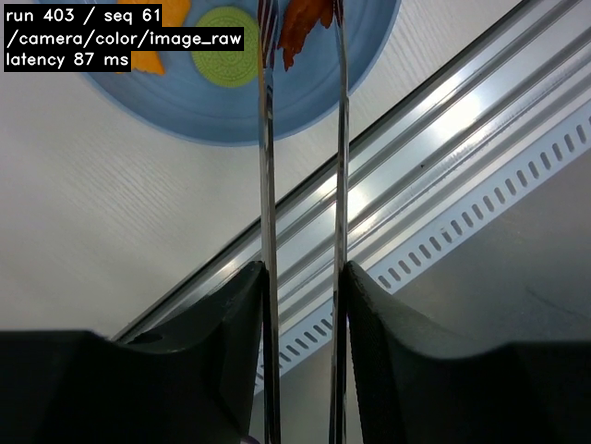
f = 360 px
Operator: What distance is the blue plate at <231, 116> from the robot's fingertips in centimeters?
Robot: Roughly 13.2 cm
